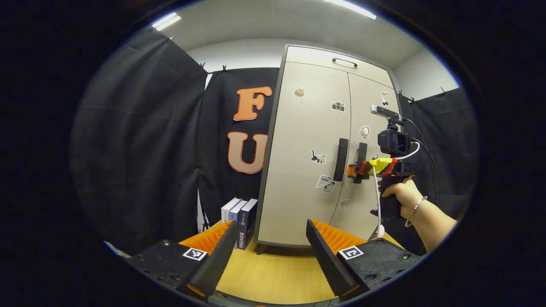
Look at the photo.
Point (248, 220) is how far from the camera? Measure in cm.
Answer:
49.8
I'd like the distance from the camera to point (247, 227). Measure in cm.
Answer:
49.3
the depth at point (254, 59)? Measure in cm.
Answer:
95.6
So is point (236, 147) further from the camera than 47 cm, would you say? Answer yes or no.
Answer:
Yes.
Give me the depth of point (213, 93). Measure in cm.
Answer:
95.9
